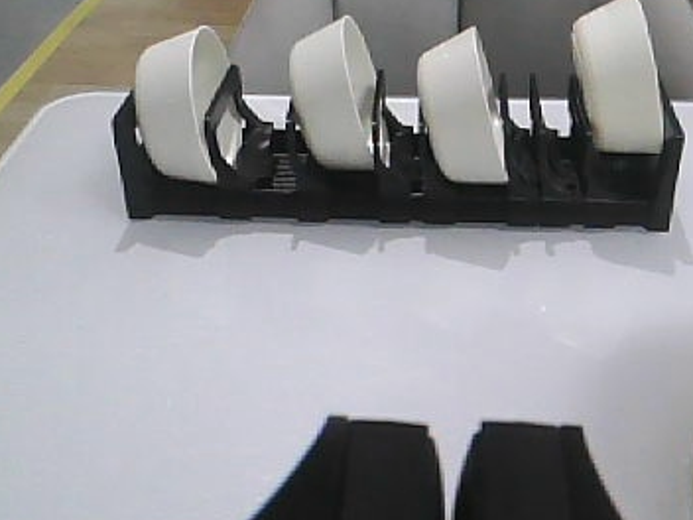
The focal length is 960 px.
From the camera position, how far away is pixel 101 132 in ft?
2.79

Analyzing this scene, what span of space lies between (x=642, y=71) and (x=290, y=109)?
304 millimetres

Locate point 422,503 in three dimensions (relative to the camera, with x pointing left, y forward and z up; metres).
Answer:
(-0.008, 0.097, -0.025)

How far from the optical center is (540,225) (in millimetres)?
707

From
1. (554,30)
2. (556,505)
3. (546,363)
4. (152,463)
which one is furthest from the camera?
(554,30)

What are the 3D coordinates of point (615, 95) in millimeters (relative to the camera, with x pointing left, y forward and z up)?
(-184, 651, 113)

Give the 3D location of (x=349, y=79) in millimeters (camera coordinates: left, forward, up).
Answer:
(-2, 686, 127)

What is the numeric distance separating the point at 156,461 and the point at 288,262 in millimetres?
197

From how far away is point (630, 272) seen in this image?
2.154 ft

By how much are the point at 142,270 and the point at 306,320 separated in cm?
12.8

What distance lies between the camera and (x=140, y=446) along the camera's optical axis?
537 mm

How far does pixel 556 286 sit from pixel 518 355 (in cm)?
8.1

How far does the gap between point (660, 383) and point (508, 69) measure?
0.53 metres

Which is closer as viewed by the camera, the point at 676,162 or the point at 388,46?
the point at 676,162

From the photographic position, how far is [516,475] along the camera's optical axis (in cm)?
10.1

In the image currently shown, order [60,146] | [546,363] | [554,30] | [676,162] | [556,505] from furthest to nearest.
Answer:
[554,30] > [60,146] > [676,162] > [546,363] > [556,505]

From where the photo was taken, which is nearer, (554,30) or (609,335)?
(609,335)

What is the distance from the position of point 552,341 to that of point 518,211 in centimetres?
13.5

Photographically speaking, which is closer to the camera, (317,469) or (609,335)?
(317,469)

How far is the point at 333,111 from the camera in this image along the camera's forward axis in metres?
0.69

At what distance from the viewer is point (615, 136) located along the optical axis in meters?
0.67

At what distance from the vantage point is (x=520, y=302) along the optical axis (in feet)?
2.08

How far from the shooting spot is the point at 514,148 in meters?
0.75
